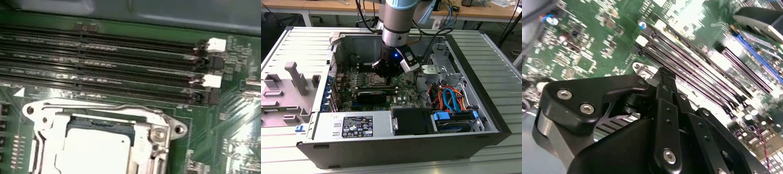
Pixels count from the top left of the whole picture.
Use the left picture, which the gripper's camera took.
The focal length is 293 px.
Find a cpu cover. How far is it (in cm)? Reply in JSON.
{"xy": [47, 161], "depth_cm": 17.8}
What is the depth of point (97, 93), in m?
0.18
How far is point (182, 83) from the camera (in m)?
0.17
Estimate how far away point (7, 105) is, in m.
0.19
